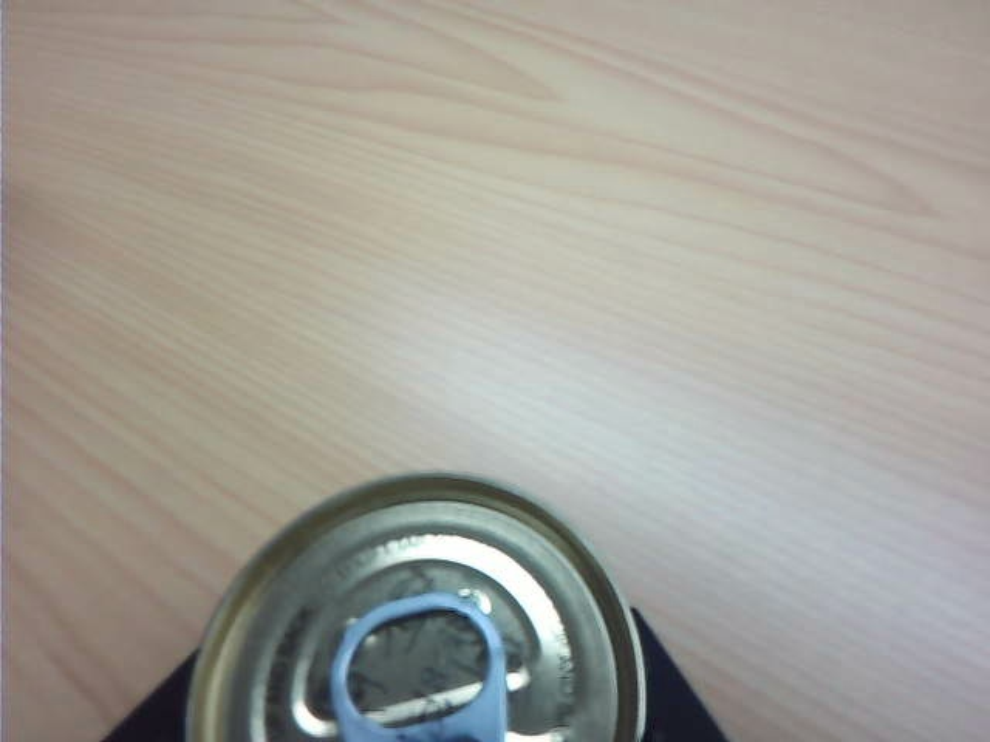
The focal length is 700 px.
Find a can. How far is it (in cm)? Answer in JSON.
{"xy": [461, 541], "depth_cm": 9.7}
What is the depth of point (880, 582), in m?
0.132
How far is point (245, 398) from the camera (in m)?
0.165
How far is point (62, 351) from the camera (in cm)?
17.5
